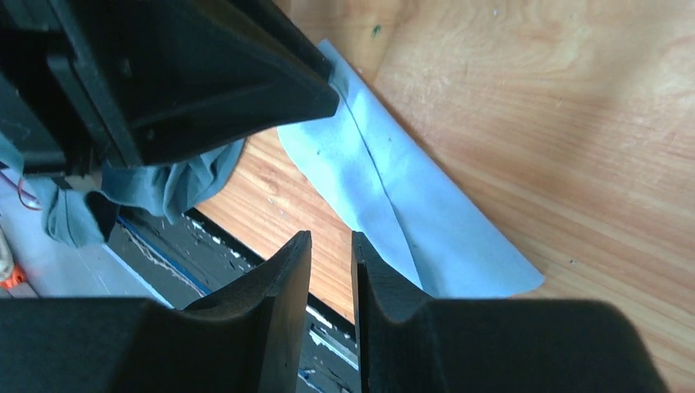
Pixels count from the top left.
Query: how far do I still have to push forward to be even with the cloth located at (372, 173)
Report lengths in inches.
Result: 1.3 in.
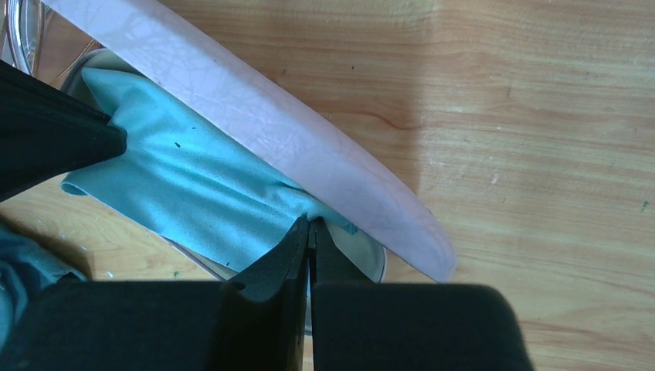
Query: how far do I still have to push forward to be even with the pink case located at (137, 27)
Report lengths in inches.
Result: 0.6 in.
